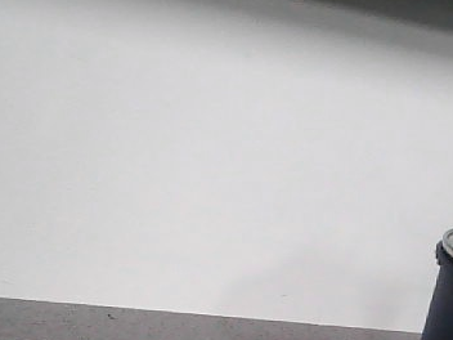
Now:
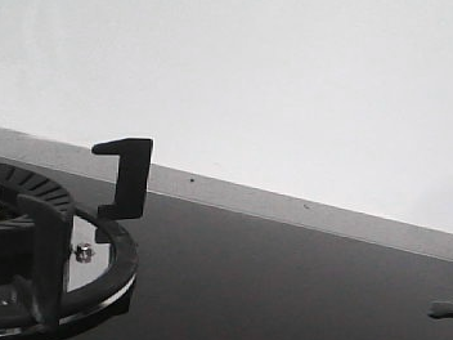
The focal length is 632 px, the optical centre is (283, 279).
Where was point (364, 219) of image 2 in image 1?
[171, 320]
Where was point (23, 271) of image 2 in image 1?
out of view
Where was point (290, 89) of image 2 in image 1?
[75, 202]
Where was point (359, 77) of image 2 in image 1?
[145, 185]
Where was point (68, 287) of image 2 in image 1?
out of view
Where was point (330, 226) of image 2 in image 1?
[132, 338]
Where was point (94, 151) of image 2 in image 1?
out of view
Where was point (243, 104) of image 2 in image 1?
[27, 222]
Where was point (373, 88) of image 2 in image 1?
[161, 194]
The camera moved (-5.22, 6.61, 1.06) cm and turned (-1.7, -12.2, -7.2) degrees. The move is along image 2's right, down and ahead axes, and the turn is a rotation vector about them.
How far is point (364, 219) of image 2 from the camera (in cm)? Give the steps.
In image 1: (171, 320)
Lens distortion: small
Without the rotation = (171, 320) rotated by (1.7, 12.2, 7.2) degrees = (303, 295)
Shift in y = 295 - 219 = 76 px
Pixels from centre = 295 - 279 = 16 px
Depth = (focal length · move down - pixels from centre · move ahead) / shift = (632 · 6.61 - 16 · 1.06) / 76 = (4177.52 - 16.96) / 76 = 4160.56 / 76 = 54.7 cm
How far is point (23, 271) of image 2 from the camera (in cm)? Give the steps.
In image 1: out of view, so can't triangulate
Depth by eye ≈ 28.3 cm
